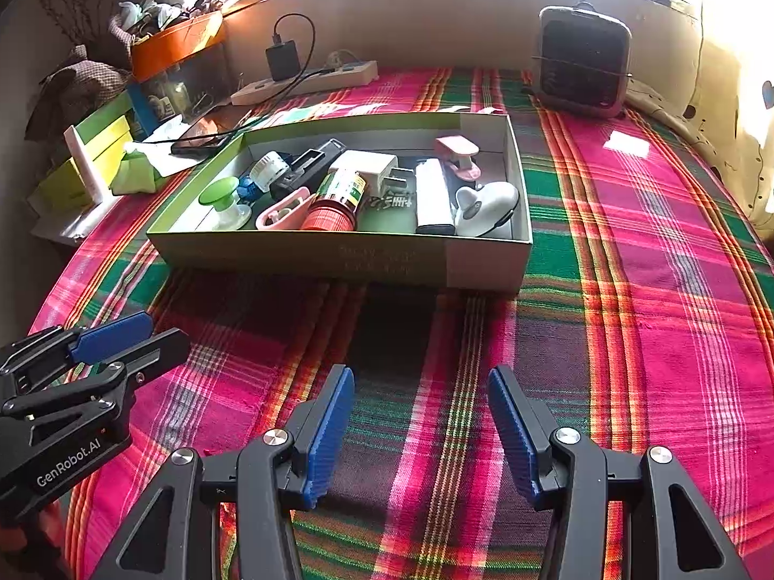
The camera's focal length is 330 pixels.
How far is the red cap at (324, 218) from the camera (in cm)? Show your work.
Physical span: about 2.4 cm
Opposite edges: (306, 218), (352, 218)
Span in the image = 352 - 306 = 46 px
Distance = focal length * physical span / span in the image = 330 * 2.4 / 46 = 17.2 cm
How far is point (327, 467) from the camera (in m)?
0.078
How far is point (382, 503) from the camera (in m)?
0.106
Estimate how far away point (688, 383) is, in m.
0.120
